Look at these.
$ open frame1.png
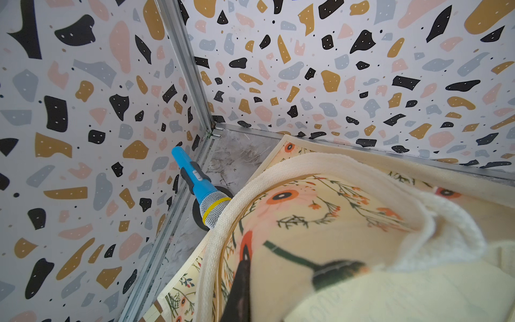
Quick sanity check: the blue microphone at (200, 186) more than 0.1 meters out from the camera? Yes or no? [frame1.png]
Yes.
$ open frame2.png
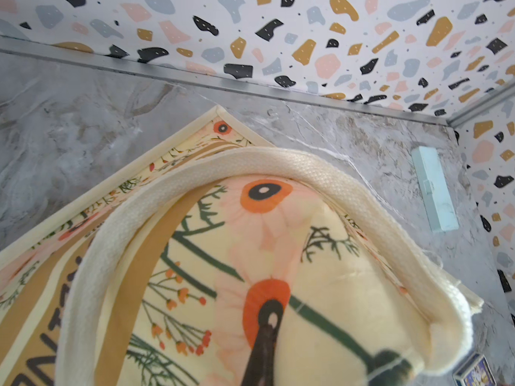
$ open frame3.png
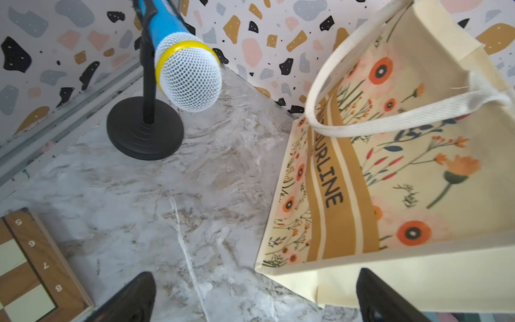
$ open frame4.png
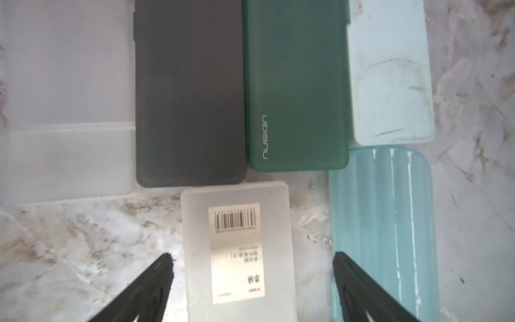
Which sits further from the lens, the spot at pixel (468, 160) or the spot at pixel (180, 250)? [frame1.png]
The spot at pixel (468, 160).
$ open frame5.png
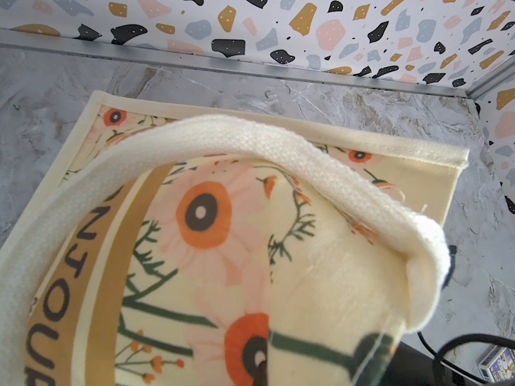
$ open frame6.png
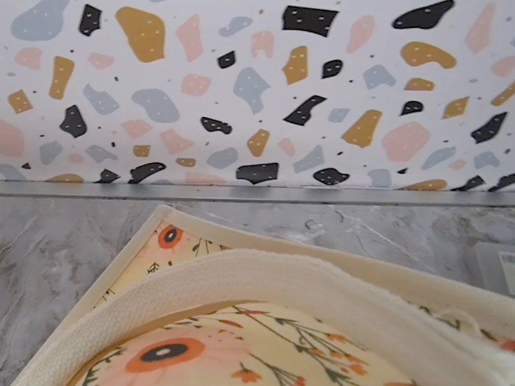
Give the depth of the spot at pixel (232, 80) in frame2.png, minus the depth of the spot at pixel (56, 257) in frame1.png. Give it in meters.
0.213 meters.
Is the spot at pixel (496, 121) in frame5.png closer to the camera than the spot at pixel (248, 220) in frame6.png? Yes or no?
No.
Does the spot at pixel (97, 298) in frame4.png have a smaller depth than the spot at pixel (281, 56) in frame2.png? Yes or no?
Yes.
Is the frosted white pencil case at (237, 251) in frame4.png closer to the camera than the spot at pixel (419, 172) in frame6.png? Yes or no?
Yes.
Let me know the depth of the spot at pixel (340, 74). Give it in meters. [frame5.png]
About 0.578 meters.
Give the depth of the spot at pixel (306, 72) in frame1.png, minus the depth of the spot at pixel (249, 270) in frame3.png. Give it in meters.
0.125 meters.
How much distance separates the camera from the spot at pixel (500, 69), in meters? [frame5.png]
About 0.656 meters.
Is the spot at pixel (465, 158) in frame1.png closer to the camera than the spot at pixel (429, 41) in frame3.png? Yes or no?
No.
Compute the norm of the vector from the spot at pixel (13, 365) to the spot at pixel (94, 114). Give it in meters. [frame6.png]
About 0.279 meters.
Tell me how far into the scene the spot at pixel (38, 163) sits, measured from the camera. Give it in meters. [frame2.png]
About 0.347 meters.
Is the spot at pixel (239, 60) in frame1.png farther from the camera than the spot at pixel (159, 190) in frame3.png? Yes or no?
Yes.
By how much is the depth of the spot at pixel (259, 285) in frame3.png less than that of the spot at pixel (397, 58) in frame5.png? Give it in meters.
0.268 meters.
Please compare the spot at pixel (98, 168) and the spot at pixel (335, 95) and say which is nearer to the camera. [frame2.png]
The spot at pixel (98, 168).
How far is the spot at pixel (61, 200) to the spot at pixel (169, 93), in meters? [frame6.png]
About 0.178 meters.
